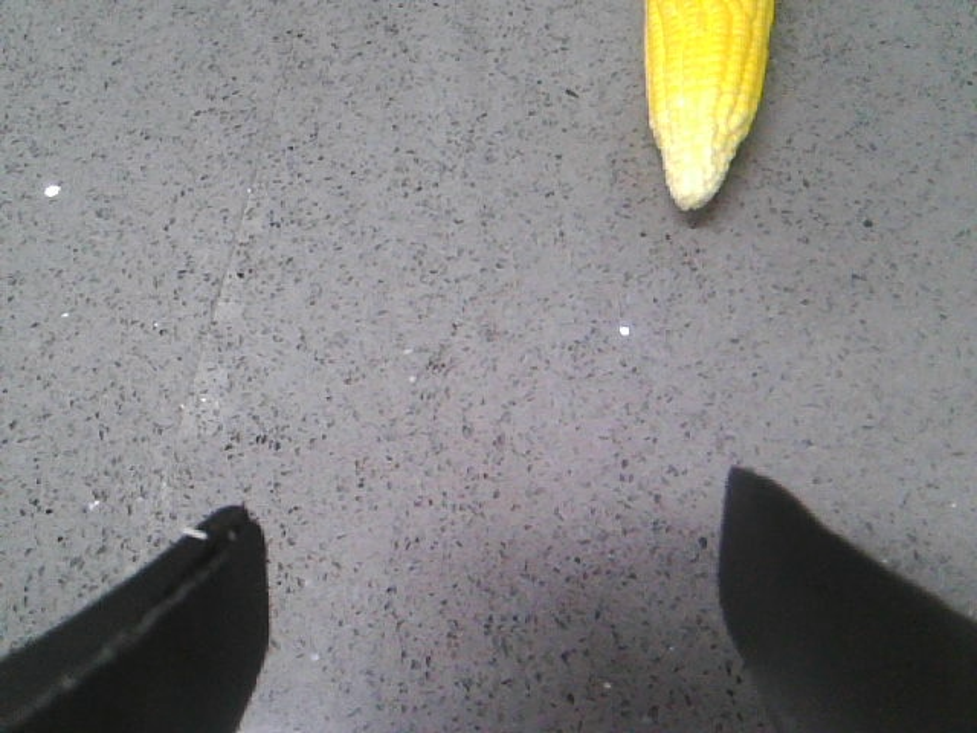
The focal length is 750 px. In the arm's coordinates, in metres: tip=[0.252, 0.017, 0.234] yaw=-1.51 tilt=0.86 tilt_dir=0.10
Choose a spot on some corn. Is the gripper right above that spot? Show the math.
Corn: at (702, 84)
Where the gripper would land: (523, 652)
Gap right in the image ≈ 0.072 m
Gap up in the image ≈ 0.183 m
Image right, in the arm's axes = (cos(yaw), sin(yaw)) = (cos(-1.51), sin(-1.51)) = (0.061, -0.998)
Image up, in the arm's axes = (-sin(yaw), cos(yaw)) = (0.998, 0.061)
Move = gap right × image right + gap up × image up = 0.072 × (0.061, -0.998) + 0.183 × (0.998, 0.061) = (0.187, -0.061) m
Target = tip + move = (0.252, 0.017) + (0.187, -0.061) = (0.439, -0.044) m
Length of the move = √(0.187² + (-0.061)²) = 0.197 m
Lined up (within 0.02 m)? 0.197 ≥ 0.02, so no
